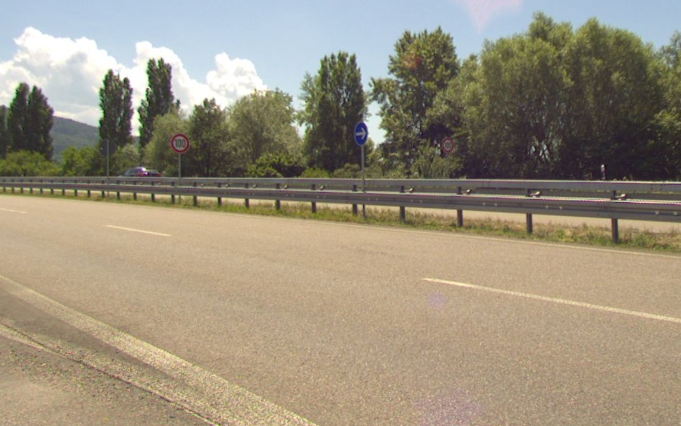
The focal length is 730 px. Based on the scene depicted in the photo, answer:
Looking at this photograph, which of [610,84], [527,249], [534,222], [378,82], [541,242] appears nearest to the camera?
[527,249]

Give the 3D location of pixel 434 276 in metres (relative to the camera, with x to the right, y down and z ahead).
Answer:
(1.17, 0.76, 8.90)

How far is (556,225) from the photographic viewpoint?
48.7ft

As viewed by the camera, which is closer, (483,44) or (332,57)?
(483,44)

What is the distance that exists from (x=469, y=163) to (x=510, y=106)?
5.88 metres

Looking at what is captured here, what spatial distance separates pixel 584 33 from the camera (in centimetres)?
3728

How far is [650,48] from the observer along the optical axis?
39.8 m

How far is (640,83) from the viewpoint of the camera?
35856mm

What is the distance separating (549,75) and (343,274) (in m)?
29.3

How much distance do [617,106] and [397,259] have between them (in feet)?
101

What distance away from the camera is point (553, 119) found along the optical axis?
39.3 meters

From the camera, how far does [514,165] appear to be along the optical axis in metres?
40.8

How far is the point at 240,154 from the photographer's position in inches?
2882

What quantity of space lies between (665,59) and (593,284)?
31.4 meters

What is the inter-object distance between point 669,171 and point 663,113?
9.02 feet

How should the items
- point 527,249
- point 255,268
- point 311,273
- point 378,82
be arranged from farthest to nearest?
point 378,82
point 527,249
point 255,268
point 311,273

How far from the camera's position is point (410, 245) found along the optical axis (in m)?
12.5

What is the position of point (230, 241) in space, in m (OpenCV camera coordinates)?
(-2.04, 0.52, 14.16)

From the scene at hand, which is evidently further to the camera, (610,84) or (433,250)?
(610,84)

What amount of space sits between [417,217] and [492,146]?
65.2ft

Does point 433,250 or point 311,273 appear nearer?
point 311,273

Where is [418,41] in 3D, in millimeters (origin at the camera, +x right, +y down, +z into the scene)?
(5935, -12584, 54188)

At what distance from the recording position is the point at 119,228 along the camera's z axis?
18.3 meters
